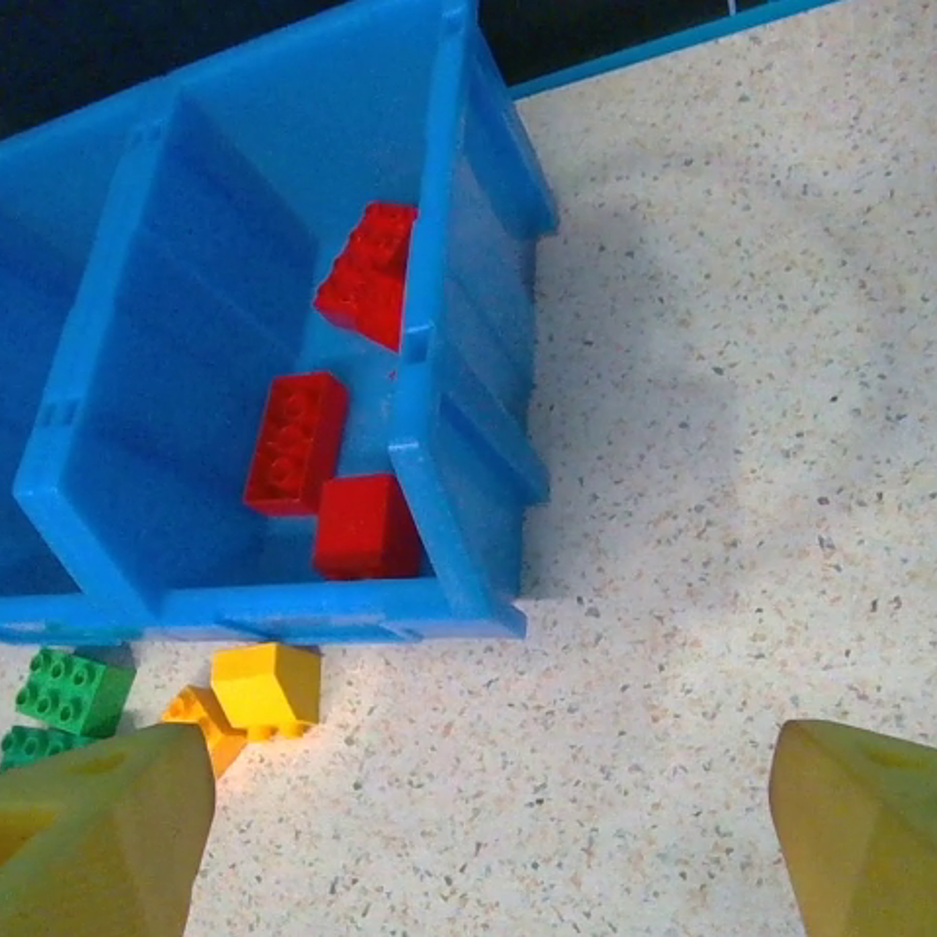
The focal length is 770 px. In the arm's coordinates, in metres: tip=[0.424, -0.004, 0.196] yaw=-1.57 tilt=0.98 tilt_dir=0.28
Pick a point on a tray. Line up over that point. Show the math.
Tray: pixel (458, 392)
Going straight down, the gripper lands at: (705, 819)
Error right in the image: about -0.044 m
Error up in the image: about 0.117 m
Image right, in the arm's axes = (cos(yaw), sin(yaw)) = (cos(-1.57), sin(-1.57)) = (0.001, -1.000)
Image up, in the arm's axes = (-sin(yaw), cos(yaw)) = (1.000, 0.001)
Move = error right * image right + error up * image up = -0.044 * (0.001, -1.000) + 0.117 * (1.000, 0.001) = (0.117, 0.044) m
Target = tip + move = (0.424, -0.004) + (0.117, 0.044) = (0.541, 0.040) m
Length of the move = sqrt(0.117^2 + 0.044^2) = 0.125 m
Already lined up (within 0.02 m)? 0.125 >= 0.02, so no
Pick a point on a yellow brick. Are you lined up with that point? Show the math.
Yellow brick: pixel (265, 689)
Going straight down, the gripper lands at: (705, 819)
Error right in the image: about -0.157 m
Error up in the image: about 0.049 m
Image right, in the arm's axes = (cos(yaw), sin(yaw)) = (cos(-1.57), sin(-1.57)) = (0.001, -1.000)
Image up, in the arm's axes = (-sin(yaw), cos(yaw)) = (1.000, 0.001)
Move = error right * image right + error up * image up = -0.157 * (0.001, -1.000) + 0.049 * (1.000, 0.001) = (0.049, 0.157) m
Target = tip + move = (0.424, -0.004) + (0.049, 0.157) = (0.473, 0.153) m
Length of the move = sqrt(0.049^2 + 0.157^2) = 0.164 m
Lined up (within 0.02 m)? 0.164 >= 0.02, so no
